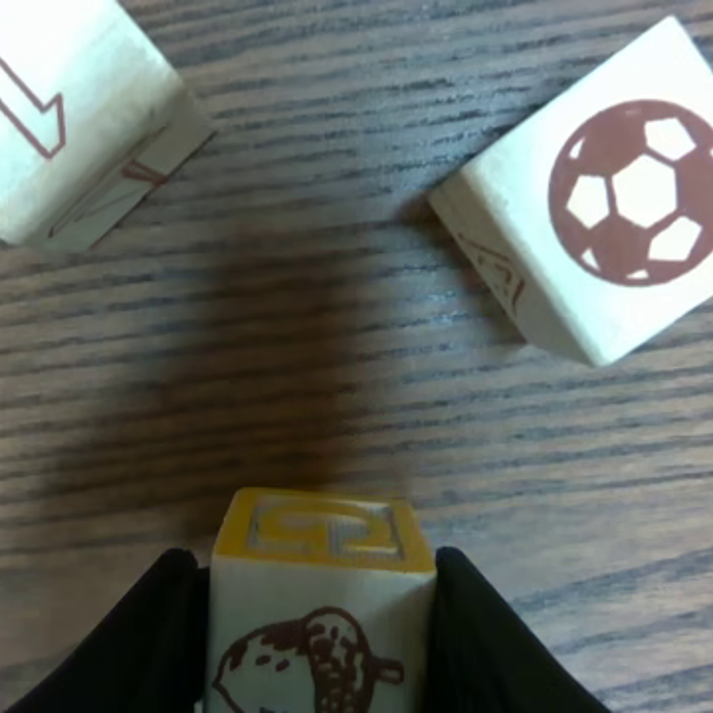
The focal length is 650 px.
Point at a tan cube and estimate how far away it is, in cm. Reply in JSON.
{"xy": [624, 204], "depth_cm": 7.5}
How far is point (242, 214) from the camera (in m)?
0.107
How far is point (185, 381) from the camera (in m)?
0.112
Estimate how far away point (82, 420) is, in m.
0.113
